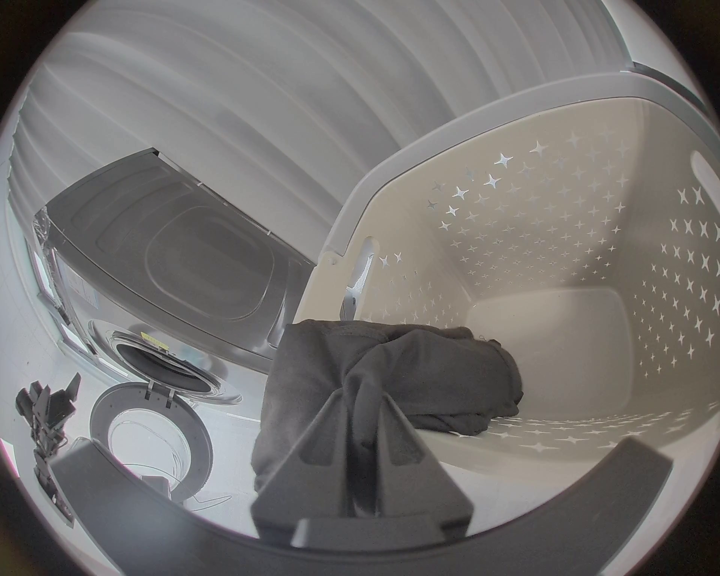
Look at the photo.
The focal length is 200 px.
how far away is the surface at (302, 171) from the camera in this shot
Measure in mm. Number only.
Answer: 464
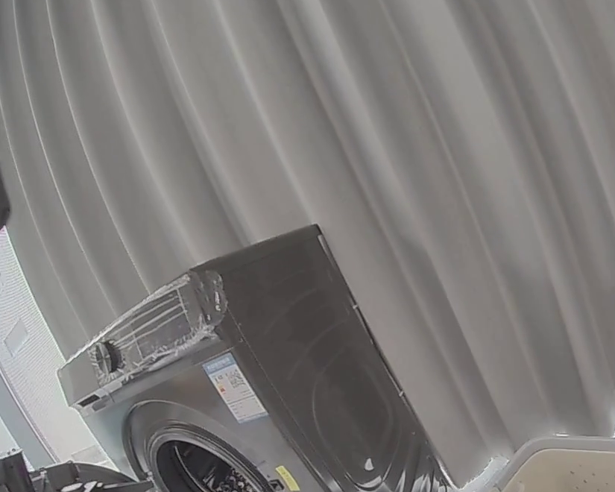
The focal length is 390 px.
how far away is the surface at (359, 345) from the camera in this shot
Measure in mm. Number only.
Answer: 841
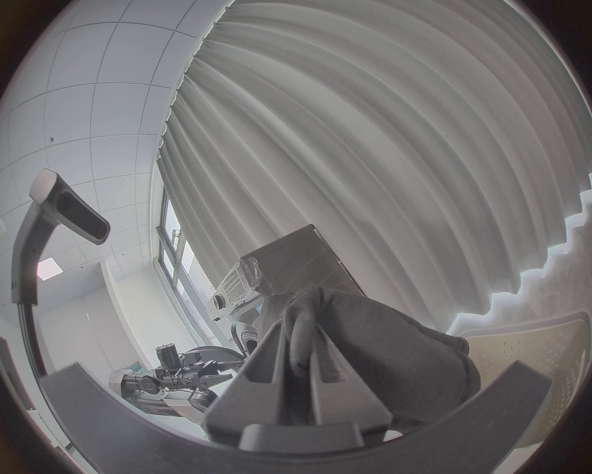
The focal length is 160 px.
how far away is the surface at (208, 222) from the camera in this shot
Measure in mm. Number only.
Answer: 1191
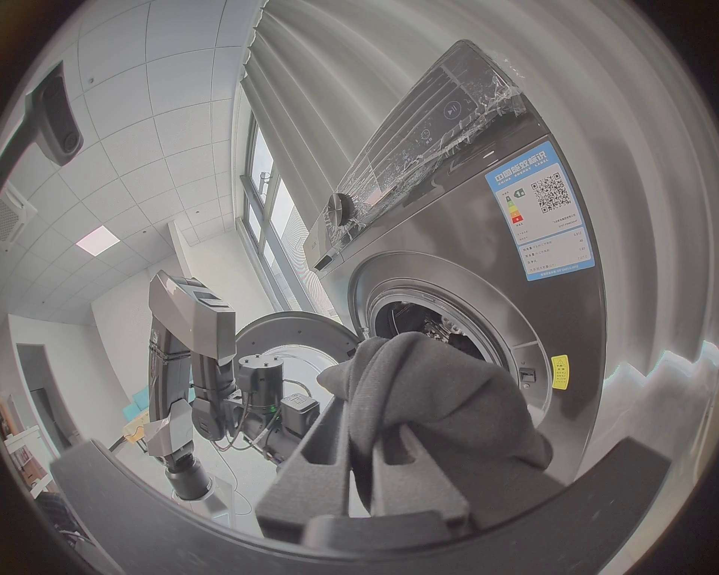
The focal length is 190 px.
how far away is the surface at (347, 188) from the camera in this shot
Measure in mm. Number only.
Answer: 300
